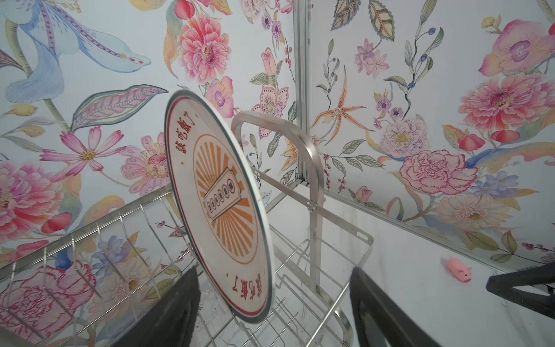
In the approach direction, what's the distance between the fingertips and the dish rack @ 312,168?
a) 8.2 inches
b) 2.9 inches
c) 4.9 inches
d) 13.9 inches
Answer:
c
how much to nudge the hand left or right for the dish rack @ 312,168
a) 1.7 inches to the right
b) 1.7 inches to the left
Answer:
a
